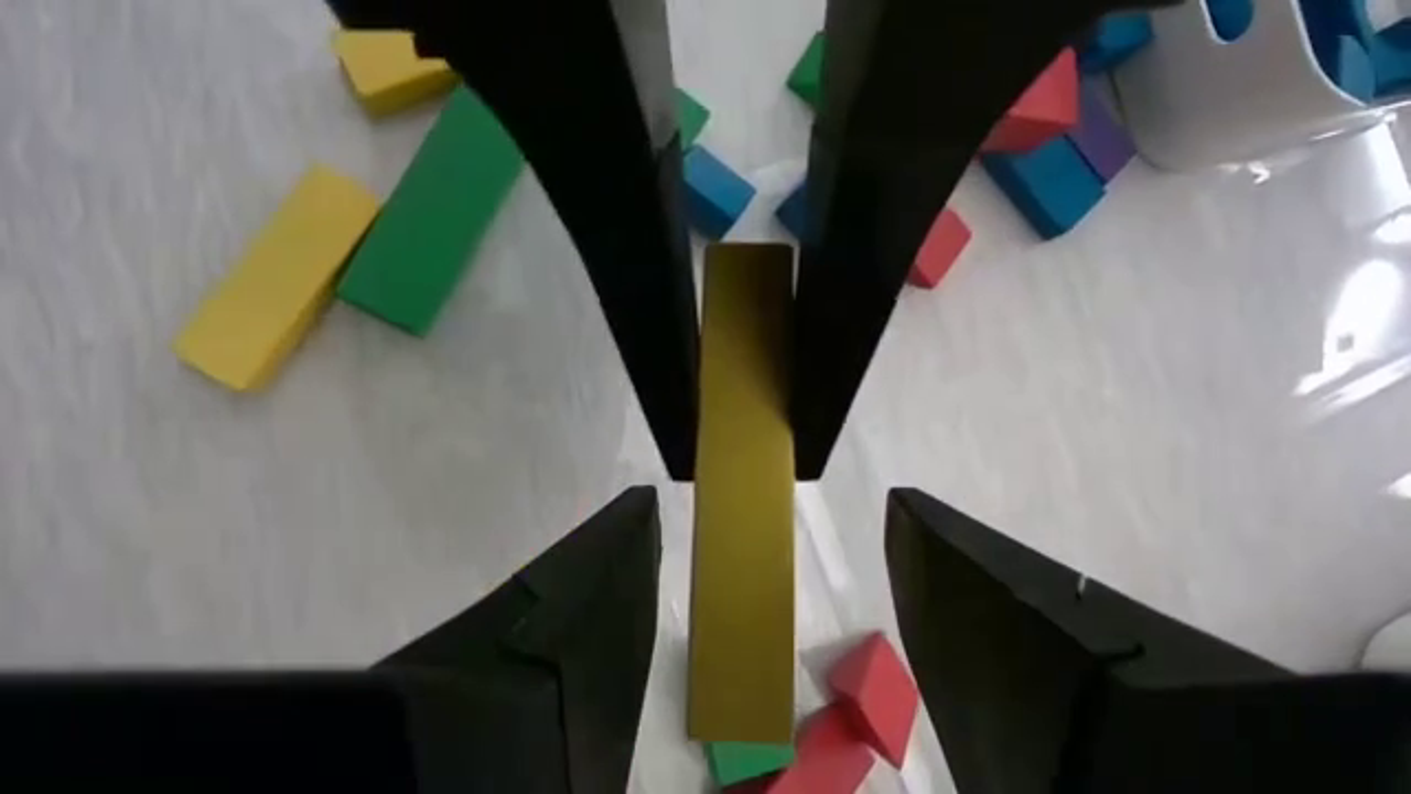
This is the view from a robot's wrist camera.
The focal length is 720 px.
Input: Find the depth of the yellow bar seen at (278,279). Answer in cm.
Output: 22.8
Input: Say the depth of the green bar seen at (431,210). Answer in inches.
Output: 9.4
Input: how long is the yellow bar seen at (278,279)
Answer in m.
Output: 0.078
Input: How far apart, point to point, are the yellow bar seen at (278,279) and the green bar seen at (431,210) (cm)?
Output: 5.2
